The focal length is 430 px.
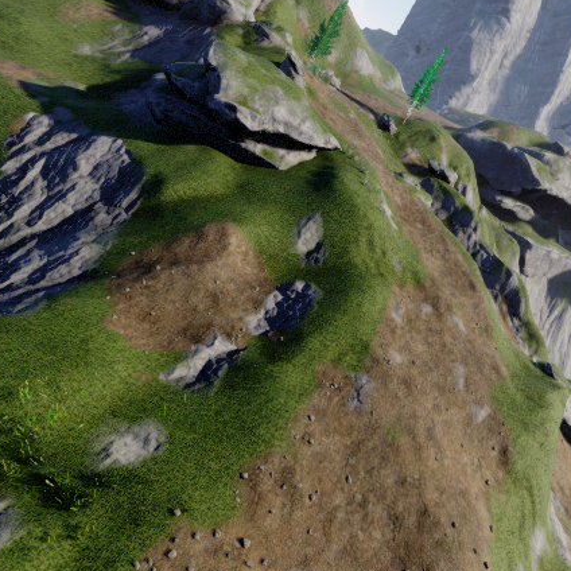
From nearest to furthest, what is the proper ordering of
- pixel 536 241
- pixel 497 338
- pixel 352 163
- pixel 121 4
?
pixel 497 338
pixel 352 163
pixel 121 4
pixel 536 241

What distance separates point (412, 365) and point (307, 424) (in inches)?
331

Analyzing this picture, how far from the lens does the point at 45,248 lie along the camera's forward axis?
27830 millimetres

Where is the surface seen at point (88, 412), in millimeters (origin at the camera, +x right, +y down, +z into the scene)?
(-7673, 4985, 17973)

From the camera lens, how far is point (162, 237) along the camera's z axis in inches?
1104

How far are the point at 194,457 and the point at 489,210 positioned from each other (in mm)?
63741

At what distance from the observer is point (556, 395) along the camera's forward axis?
28.4 meters

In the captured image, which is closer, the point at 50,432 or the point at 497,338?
the point at 50,432

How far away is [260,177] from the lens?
34367mm

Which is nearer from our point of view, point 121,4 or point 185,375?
point 185,375

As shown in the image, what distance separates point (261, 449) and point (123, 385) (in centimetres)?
658

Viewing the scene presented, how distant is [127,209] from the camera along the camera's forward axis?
30.6m

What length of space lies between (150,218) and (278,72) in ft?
60.0

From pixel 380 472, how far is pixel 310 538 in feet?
14.5

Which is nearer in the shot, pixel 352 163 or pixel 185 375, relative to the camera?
pixel 185 375

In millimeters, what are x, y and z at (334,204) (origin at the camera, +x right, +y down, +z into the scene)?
(3831, -6207, 32205)

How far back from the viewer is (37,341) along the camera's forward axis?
63.9 feet

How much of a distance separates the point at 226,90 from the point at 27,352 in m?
22.7

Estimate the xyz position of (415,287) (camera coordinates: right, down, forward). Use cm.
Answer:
(991, 11, 3173)

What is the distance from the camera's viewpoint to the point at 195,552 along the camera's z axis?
14.5 m

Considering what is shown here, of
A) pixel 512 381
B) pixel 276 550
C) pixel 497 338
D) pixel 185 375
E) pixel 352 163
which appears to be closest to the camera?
pixel 276 550

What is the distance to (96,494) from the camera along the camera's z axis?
1549 centimetres

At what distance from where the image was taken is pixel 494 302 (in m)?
43.6
